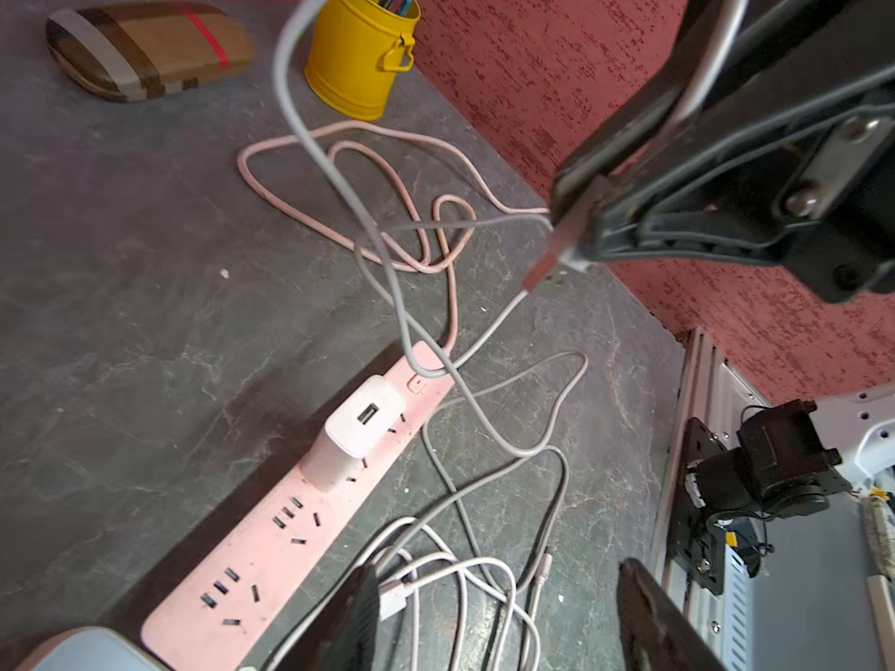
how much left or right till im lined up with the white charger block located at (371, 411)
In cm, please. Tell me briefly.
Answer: 6.8 cm left, roughly.
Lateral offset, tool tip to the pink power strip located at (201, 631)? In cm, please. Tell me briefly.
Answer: Looks like 13.6 cm left.
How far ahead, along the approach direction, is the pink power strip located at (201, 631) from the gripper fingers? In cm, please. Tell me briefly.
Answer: Estimated 5.4 cm.
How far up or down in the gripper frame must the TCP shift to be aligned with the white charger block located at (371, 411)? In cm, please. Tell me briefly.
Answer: Go 4.4 cm down.
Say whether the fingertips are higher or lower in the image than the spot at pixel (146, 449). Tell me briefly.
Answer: The fingertips are lower in the image.
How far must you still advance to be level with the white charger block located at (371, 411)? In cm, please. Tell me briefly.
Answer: Still 12.4 cm.
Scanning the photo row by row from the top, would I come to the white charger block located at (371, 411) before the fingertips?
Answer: Yes.
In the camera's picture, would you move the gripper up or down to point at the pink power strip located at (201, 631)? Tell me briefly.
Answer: Down.
